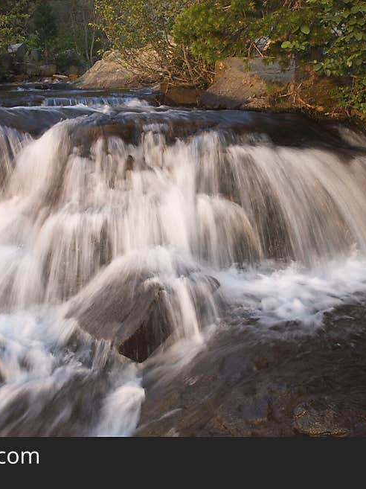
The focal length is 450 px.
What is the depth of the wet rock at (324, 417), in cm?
262.5
